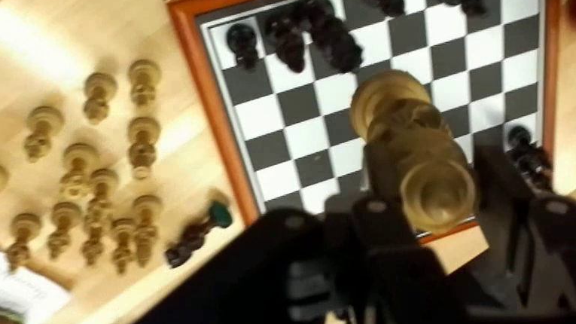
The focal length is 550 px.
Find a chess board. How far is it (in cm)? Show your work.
Pixel: (481, 59)
Edge pixels: (208, 115), (556, 20)
Apparent span = √((556 - 208)² + (115 - 20)²) = 361 px
Real span ≈ 36.5 cm
Depth = focal length × real span / apparent span = 550 × 36.5 / 361 = 55.6 cm
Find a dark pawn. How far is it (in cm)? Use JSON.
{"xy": [240, 37], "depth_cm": 47.9}
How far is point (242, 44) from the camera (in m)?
0.47
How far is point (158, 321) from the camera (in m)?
0.09
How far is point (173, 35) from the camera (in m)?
0.49
